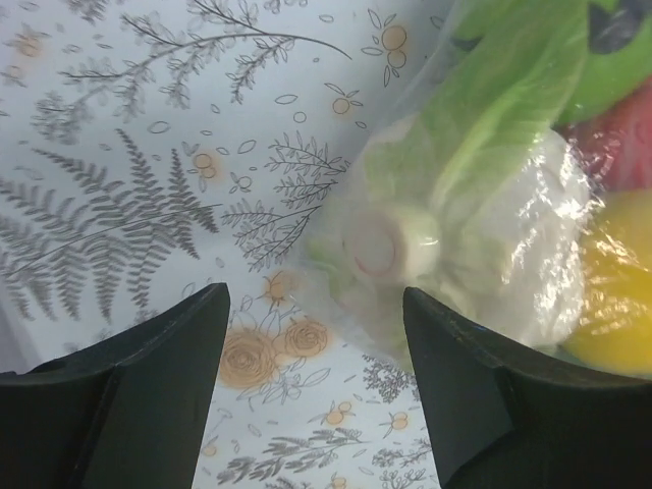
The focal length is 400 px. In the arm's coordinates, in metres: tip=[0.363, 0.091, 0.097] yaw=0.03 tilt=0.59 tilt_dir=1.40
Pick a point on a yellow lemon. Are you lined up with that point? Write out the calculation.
Yellow lemon: at (612, 338)
Going straight down, the gripper lands at: (297, 236)
Error right in the picture ~ 0.119 m
Error up in the picture ~ -0.021 m
Picture right, in the arm's axes = (cos(yaw), sin(yaw)) = (cos(0.03), sin(0.03)) = (1.000, 0.030)
Picture up, in the arm's axes = (-sin(yaw), cos(yaw)) = (-0.030, 1.000)
Move = error right * picture right + error up * picture up = 0.119 * (1.000, 0.030) + (-0.021) * (-0.030, 1.000) = (0.120, -0.017) m
Goal = tip + move = (0.363, 0.091) + (0.120, -0.017) = (0.483, 0.074) m
Distance to move = sqrt(0.120**2 + (-0.017)**2) = 0.121 m
Lined up (within 0.02 m)? 0.121 >= 0.02, so no
